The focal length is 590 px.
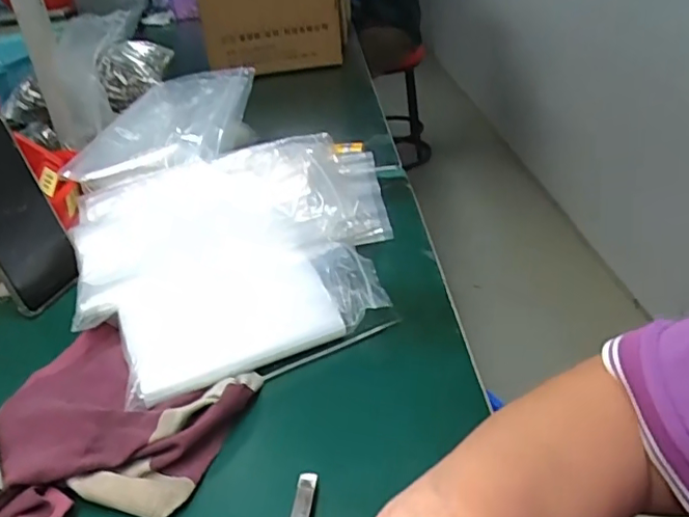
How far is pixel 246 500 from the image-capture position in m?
0.330

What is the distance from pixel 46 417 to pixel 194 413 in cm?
9.6

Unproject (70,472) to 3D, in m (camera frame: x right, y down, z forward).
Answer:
(-0.158, 0.123, 0.329)

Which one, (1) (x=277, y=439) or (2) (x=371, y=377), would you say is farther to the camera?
(2) (x=371, y=377)

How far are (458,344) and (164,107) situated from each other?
0.456 m

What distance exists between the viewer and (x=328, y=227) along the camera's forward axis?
0.518 meters

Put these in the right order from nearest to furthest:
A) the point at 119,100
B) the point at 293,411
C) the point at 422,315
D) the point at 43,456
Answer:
the point at 43,456
the point at 293,411
the point at 422,315
the point at 119,100

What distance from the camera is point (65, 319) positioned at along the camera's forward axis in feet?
1.710

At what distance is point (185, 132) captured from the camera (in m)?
0.641

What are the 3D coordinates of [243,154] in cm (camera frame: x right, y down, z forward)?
(-10.2, -10.5, 58.8)

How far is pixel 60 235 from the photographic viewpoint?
20.60 inches

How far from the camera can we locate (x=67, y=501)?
12.80 inches

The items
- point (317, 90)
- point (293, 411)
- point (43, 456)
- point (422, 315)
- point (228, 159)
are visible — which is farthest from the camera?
point (317, 90)

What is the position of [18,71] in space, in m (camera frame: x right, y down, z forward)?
(-0.561, -0.322, 0.980)

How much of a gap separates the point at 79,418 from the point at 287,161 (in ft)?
0.983

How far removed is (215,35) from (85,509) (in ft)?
3.295

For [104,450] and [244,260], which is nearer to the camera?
[104,450]

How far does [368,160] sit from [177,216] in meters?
0.260

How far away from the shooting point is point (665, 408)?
0.308 meters

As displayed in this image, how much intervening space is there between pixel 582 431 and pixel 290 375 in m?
0.191

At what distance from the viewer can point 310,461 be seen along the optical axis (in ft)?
1.130

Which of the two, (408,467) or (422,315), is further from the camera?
(422,315)

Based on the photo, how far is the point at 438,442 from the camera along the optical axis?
1.140ft
